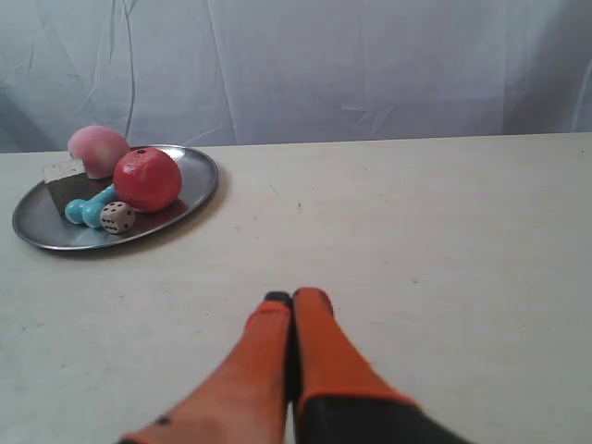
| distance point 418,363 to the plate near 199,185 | 381mm |
